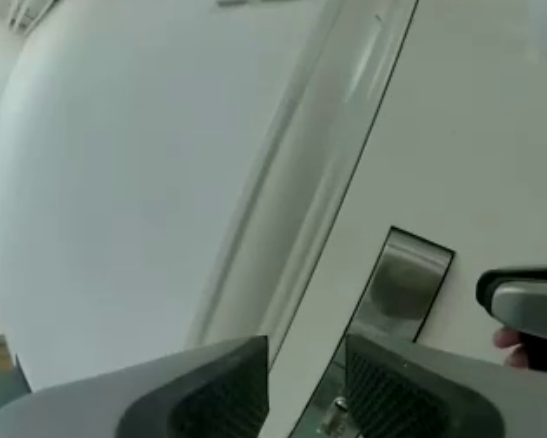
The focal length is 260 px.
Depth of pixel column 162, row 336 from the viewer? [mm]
381 mm
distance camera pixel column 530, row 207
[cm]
18.5 cm
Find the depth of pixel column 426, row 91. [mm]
246 mm
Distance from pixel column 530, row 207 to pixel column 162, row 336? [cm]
50.2 cm
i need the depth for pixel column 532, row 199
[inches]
7.2 in
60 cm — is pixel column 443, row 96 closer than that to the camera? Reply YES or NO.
YES
